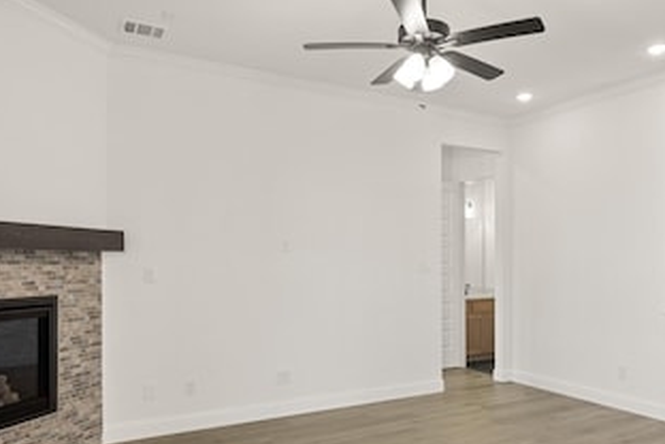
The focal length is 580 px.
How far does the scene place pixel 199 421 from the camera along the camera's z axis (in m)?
4.78

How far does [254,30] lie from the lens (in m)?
4.33

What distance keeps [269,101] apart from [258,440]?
2.87m

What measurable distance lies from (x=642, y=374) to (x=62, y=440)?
4.68 meters

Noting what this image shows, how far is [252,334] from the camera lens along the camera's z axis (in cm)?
509

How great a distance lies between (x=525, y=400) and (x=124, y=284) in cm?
377

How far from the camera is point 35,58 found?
407cm

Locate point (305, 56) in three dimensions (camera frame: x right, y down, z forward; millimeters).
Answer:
(-179, -1313, 4799)

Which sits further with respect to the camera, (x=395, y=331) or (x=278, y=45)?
(x=395, y=331)

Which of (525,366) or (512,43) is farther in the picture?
(525,366)

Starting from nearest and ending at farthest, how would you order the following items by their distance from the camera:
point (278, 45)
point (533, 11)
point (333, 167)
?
point (533, 11)
point (278, 45)
point (333, 167)

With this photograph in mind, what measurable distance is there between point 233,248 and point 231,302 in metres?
0.46

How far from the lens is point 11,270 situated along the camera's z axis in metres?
3.83

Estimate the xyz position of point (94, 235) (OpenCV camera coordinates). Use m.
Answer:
(-1.63, 0.11, 4.27)

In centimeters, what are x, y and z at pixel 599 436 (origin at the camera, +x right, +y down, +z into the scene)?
(210, 167, 419)

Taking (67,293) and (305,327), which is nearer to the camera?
(67,293)

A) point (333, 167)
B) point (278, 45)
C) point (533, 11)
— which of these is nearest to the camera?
point (533, 11)

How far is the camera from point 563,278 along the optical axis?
19.0 ft

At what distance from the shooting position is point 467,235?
29.3 feet

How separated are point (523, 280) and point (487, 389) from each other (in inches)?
51.1

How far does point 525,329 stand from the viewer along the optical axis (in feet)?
20.5

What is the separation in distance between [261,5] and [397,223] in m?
2.63

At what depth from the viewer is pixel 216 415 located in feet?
15.9
